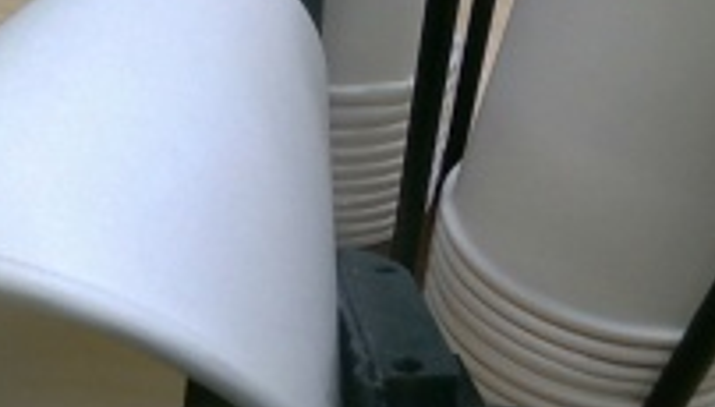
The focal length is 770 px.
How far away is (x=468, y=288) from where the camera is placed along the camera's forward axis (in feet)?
0.565

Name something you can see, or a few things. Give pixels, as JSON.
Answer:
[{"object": "cup", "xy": [30, 228]}]

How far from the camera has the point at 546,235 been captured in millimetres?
155

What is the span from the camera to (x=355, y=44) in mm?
201

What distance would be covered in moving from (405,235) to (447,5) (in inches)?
2.21

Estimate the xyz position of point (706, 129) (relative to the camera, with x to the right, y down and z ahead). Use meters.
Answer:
(0.055, -0.011, 0.134)

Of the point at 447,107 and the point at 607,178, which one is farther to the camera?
the point at 447,107

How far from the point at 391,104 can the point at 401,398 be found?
0.144 meters

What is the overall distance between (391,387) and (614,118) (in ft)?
0.276

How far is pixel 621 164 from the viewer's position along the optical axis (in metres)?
0.142

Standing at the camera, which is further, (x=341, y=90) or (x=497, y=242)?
(x=341, y=90)

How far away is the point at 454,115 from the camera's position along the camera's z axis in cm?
23.1

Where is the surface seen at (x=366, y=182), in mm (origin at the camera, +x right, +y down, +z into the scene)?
(2, -6, 220)

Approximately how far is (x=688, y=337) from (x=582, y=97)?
0.047m

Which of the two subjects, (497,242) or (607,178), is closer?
(607,178)

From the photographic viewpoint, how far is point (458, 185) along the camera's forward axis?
0.592 feet

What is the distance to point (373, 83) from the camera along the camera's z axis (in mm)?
207

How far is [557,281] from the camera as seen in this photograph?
0.156m
